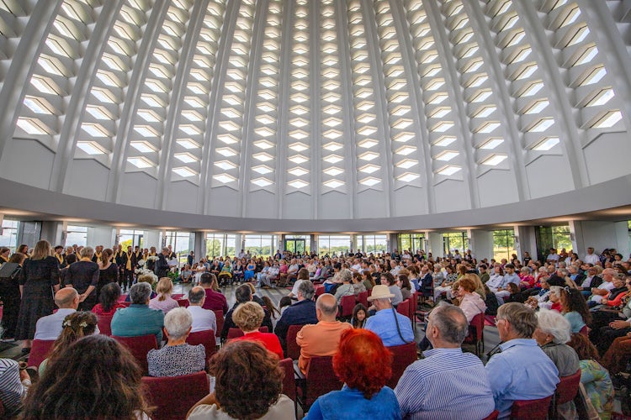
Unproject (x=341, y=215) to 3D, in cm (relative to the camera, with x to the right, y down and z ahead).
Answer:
(206, 44, 2494)

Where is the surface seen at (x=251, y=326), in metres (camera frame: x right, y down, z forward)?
(-0.58, 1.07, 2.85)

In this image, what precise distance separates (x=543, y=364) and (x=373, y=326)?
1563 millimetres

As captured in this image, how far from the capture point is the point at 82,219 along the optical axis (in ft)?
49.3

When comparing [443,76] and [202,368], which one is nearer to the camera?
[202,368]

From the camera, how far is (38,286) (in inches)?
196

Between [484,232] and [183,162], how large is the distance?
21.6m

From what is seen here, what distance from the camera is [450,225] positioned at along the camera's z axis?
19406 mm

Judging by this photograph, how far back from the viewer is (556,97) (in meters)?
14.1

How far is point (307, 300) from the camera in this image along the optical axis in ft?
13.9

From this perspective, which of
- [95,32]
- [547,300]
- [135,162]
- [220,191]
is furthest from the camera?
[220,191]

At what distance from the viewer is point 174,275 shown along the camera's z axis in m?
15.8

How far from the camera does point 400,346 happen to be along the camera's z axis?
125 inches

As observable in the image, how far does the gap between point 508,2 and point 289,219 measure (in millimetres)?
18685

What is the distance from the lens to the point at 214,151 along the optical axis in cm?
2206

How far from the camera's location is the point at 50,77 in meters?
13.7

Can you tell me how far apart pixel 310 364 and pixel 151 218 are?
18.6m

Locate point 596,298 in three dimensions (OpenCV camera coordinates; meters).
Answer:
(5.56, 1.75, 6.14)

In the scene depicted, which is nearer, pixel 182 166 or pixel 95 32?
pixel 95 32

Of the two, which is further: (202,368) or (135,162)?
(135,162)

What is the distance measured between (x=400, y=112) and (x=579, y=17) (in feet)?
38.2

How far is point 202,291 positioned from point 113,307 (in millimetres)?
1352

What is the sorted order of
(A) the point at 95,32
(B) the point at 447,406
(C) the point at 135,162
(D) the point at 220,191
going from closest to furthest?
(B) the point at 447,406 → (A) the point at 95,32 → (C) the point at 135,162 → (D) the point at 220,191
